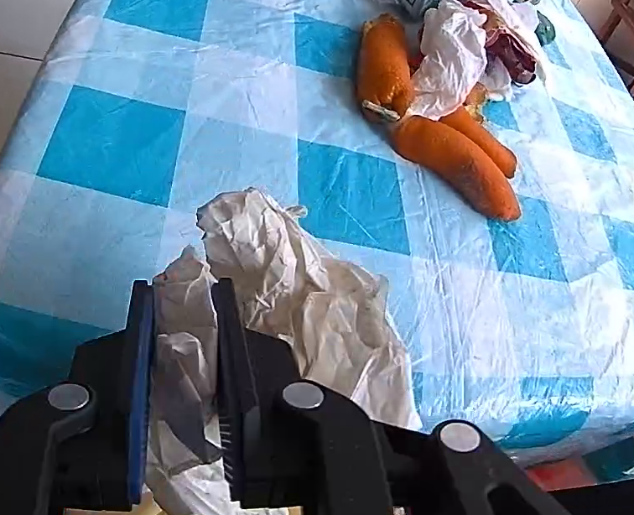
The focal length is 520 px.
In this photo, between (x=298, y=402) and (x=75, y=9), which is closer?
(x=298, y=402)

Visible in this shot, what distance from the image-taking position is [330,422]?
77 millimetres

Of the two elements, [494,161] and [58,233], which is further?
[494,161]

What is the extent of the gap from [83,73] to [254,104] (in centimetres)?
8.7

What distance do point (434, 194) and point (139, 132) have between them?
15.2cm

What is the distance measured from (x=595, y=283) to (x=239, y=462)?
275 mm

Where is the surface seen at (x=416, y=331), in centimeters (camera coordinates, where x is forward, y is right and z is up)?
(21.7, 4.3, -3.2)

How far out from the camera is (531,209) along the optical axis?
293 millimetres

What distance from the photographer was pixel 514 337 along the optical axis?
9.34 inches

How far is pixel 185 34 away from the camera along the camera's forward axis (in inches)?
10.16

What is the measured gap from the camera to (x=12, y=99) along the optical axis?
2.277 ft

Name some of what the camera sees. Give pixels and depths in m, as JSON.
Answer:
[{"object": "carrots", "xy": [456, 142], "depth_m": 0.265}, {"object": "crumpled white plastic bag", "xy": [263, 293], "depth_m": 0.130}]

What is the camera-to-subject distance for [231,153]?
0.748 ft

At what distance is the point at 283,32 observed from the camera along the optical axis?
0.957 ft

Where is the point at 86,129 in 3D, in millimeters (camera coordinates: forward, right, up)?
(203, -99, 55)

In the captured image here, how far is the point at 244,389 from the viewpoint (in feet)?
0.275

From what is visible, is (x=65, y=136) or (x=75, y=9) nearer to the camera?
(x=65, y=136)

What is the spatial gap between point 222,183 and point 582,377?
0.209 m
